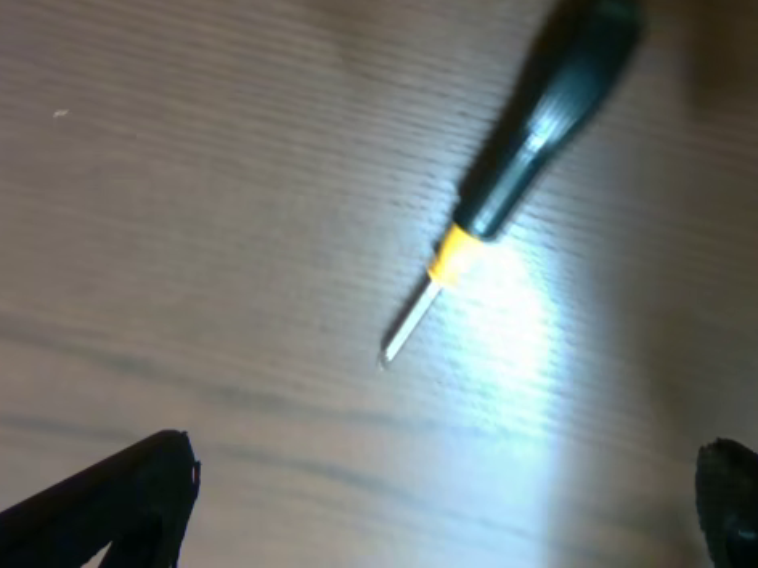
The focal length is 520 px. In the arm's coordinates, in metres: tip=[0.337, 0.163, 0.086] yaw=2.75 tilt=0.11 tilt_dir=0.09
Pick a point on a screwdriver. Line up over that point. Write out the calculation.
Screwdriver: pixel (582, 53)
Going straight down, the gripper lands at: (472, 257)
Error right in the picture ≈ 0.026 m
Error up in the picture ≈ 0.063 m
Picture right, in the arm's axes = (cos(yaw), sin(yaw)) = (cos(2.75), sin(2.75)) = (-0.924, 0.382)
Picture up, in the arm's axes = (-sin(yaw), cos(yaw)) = (-0.382, -0.924)
Move = error right · picture right + error up · picture up = 0.026 · (-0.924, 0.382) + 0.063 · (-0.382, -0.924) = (-0.048, -0.048) m
Goal = tip + move = (0.337, 0.163) + (-0.048, -0.048) = (0.289, 0.115) m
Distance to move = √((-0.048)² + (-0.048)²) = 0.068 m
Lined up before moving (within 0.02 m)? 0.068 ≥ 0.02, so no
